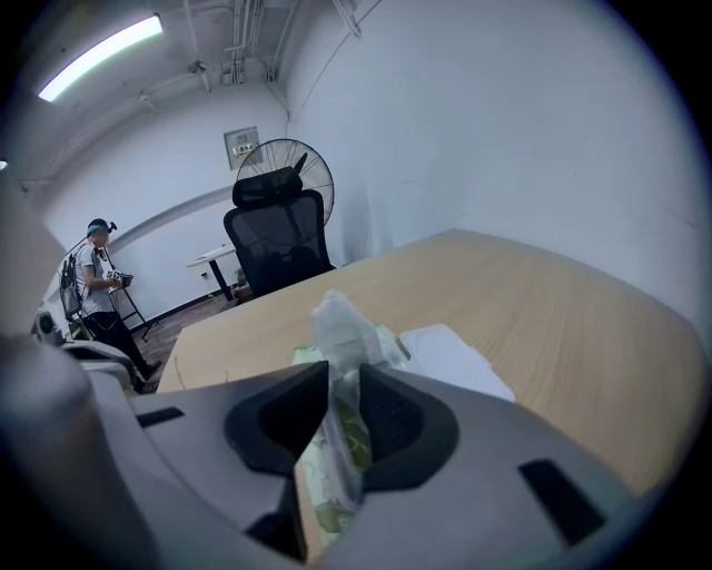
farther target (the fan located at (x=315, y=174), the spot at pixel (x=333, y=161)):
spot at pixel (x=333, y=161)
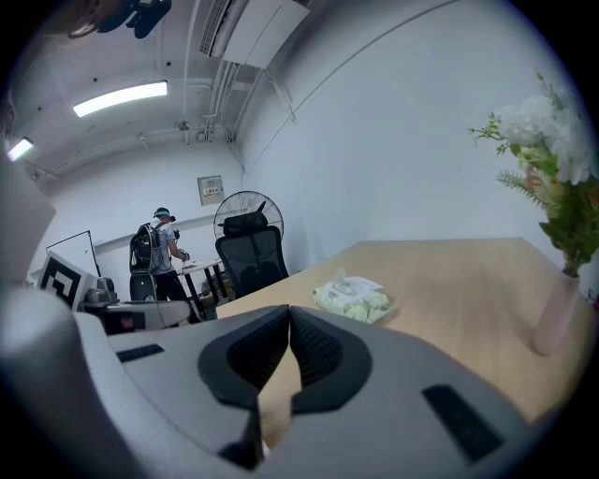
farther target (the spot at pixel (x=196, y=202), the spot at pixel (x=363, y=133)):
spot at pixel (x=196, y=202)
